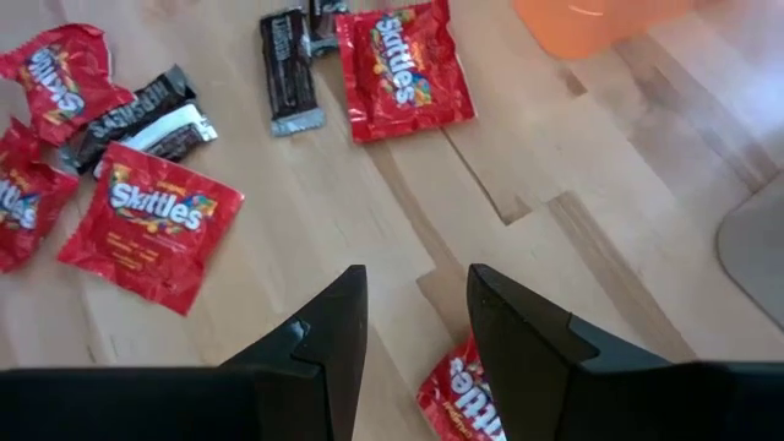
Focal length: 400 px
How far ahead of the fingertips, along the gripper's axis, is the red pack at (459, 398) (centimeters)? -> about 4.7 cm
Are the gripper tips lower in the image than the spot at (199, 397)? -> no
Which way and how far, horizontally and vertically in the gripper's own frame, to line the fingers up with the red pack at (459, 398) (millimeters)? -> 22 mm right, 88 mm down
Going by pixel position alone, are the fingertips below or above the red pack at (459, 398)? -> above
